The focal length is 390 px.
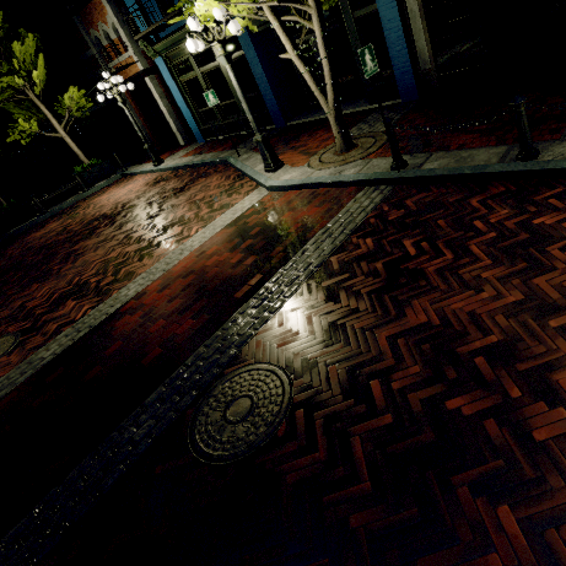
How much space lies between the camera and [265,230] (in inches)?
270

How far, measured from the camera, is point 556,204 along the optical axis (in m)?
4.12

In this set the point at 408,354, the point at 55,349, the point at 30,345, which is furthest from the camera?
the point at 30,345

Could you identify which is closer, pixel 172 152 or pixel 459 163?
pixel 459 163

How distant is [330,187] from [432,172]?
6.79 ft

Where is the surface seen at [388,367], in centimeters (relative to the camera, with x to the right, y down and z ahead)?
(93, 72, 341)

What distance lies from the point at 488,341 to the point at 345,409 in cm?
130

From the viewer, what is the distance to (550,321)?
3.03m

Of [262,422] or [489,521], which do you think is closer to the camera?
[489,521]

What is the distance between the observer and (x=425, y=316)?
3.68 metres

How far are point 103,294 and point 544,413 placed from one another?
7019 mm

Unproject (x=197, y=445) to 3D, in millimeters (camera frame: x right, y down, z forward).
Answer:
(-721, 1389, 3678)

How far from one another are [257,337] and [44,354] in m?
3.78

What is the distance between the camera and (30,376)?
19.9 ft

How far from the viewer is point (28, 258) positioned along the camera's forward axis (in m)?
12.0

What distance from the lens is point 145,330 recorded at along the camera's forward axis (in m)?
5.73

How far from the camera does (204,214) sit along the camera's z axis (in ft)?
29.5

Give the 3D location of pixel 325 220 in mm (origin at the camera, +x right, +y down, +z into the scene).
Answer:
(710, -1022, 6199)

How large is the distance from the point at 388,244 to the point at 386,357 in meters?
1.87

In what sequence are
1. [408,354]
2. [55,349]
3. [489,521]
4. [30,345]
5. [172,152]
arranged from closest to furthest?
[489,521] < [408,354] < [55,349] < [30,345] < [172,152]

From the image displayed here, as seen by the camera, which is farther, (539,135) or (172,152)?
(172,152)

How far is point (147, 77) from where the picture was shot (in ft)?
55.1

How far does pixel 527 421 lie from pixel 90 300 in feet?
23.3
